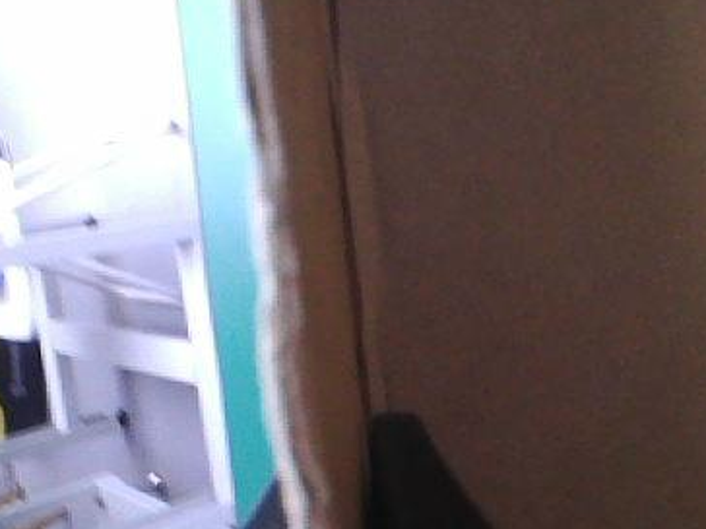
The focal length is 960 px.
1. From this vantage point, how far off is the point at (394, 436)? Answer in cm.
11 cm
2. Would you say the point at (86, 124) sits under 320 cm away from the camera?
yes
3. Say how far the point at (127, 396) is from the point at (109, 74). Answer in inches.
31 in
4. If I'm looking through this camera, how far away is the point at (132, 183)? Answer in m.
2.07 m
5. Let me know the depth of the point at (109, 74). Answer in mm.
2169 mm
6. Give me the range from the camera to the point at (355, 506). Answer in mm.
99 mm
